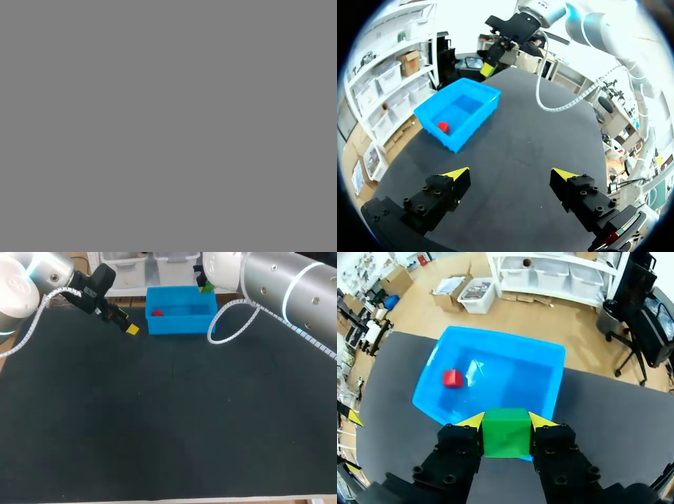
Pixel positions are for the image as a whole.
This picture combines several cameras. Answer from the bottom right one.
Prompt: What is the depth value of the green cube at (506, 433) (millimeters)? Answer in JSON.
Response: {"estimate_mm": 94}

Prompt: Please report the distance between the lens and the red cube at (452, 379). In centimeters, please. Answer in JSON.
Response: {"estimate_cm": 25.0}

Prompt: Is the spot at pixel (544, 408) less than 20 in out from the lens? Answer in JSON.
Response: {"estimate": true}

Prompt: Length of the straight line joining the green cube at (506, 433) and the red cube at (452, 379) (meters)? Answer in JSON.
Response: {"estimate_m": 0.188}

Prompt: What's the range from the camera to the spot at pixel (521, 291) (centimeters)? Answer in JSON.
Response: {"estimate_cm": 115.1}

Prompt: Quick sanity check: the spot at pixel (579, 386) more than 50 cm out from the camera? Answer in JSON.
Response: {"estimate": false}

